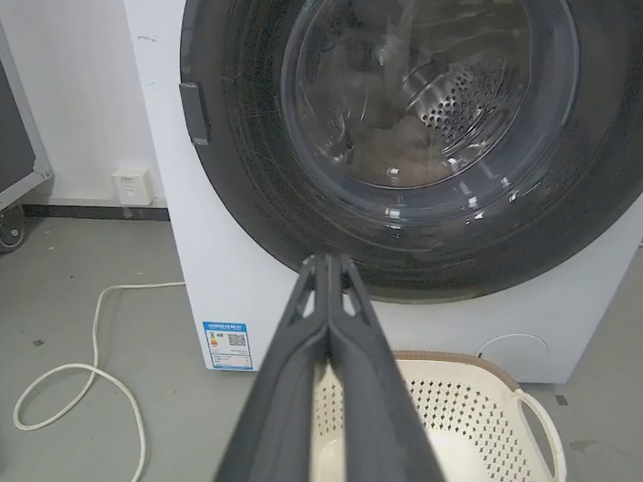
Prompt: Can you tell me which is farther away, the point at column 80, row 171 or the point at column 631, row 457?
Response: The point at column 80, row 171

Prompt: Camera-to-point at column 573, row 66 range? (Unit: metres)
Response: 0.379 metres

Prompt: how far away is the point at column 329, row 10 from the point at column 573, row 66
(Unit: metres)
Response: 0.255 metres

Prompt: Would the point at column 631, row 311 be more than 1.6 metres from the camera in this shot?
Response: No

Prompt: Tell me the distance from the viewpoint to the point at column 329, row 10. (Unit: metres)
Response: 0.394 metres

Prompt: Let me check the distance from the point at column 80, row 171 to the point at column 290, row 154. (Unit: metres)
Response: 0.959 metres

